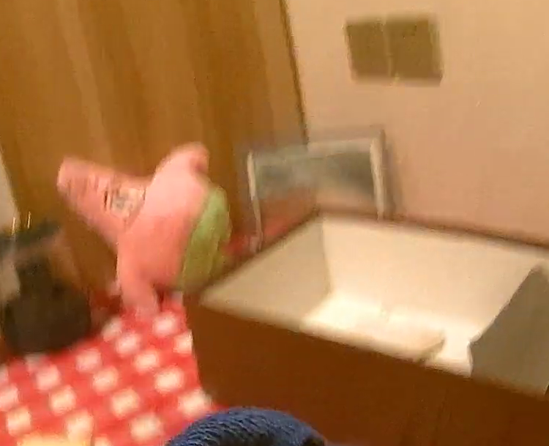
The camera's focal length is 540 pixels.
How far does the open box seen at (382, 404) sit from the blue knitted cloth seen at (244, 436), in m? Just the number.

0.285

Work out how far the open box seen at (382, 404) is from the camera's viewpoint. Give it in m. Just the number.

0.382

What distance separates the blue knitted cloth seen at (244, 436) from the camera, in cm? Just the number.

12.3

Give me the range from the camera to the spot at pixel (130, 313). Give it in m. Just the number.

0.710

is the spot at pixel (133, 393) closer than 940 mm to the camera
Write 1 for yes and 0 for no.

1

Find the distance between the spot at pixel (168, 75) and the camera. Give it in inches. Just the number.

31.0

